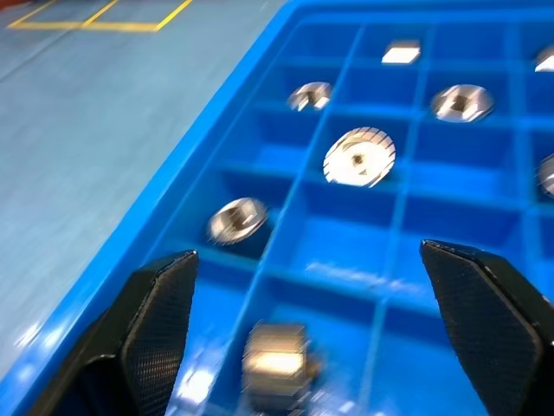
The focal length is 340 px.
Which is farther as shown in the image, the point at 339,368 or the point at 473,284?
the point at 339,368

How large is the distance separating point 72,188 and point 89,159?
35mm

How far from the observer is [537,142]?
184 mm

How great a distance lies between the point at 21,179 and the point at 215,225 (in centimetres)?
22.3

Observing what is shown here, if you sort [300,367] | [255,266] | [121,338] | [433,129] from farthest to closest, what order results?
[433,129]
[255,266]
[300,367]
[121,338]

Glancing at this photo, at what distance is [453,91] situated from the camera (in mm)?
216

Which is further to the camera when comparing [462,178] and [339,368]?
[462,178]

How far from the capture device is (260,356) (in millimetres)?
135

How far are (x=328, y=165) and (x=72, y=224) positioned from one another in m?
0.19

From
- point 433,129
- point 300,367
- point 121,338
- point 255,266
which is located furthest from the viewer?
point 433,129

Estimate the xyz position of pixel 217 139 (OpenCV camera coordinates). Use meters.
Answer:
(-0.034, -0.041, 0.195)

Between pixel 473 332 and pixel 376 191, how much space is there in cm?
11.1

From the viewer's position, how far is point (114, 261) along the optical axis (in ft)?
0.46

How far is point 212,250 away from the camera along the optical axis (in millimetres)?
171

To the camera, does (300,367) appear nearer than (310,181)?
Yes

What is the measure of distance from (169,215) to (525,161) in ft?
0.60

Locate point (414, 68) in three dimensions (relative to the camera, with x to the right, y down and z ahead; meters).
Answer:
(0.093, -0.095, 0.227)

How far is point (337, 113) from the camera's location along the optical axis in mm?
215

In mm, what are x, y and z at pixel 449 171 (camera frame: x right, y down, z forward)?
(108, -24, 211)

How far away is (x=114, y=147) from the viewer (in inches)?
12.10

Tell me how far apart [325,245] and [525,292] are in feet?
0.42

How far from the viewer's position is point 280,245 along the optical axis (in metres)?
0.17

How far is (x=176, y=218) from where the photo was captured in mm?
170
